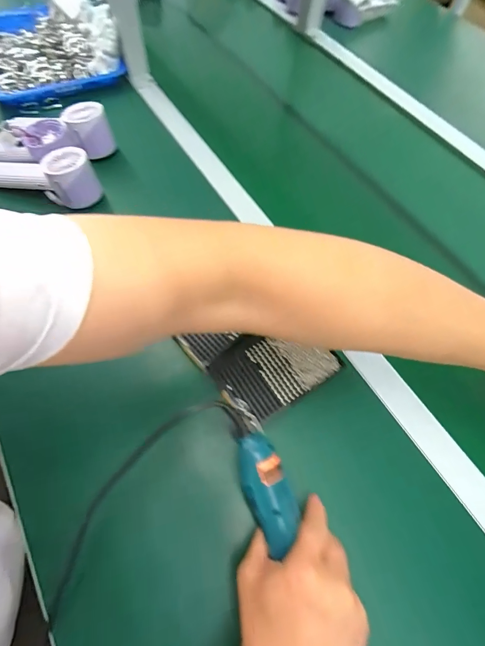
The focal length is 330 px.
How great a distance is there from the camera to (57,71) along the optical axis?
2.068ft

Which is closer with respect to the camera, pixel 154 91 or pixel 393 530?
pixel 393 530

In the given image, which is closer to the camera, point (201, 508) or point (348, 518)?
point (201, 508)

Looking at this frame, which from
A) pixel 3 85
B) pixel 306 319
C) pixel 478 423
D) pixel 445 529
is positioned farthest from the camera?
pixel 3 85

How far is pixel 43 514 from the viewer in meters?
0.34

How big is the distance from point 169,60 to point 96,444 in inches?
41.45

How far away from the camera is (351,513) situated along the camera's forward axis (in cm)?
50.3

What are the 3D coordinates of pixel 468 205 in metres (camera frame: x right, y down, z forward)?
(0.594, -0.309, 0.874)

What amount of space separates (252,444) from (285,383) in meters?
0.11

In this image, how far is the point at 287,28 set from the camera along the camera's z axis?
85.6 centimetres

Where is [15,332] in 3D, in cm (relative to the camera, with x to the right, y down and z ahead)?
(-11.9, 0.5, 16.8)

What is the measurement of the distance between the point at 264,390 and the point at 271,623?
19.9 cm

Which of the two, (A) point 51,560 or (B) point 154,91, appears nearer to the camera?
(A) point 51,560

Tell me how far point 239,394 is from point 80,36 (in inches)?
30.26

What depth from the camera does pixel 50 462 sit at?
37.2 centimetres

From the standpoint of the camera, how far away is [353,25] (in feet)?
2.77

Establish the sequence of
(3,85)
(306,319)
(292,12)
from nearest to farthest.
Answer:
1. (306,319)
2. (3,85)
3. (292,12)

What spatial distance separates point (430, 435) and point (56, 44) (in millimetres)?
945

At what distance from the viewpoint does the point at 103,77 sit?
62.4 centimetres

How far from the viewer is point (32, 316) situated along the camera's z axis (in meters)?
0.17

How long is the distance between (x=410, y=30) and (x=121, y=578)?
1.34m

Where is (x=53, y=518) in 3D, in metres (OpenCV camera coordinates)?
(-0.200, 0.208, 0.340)

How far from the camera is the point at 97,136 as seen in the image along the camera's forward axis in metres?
0.52
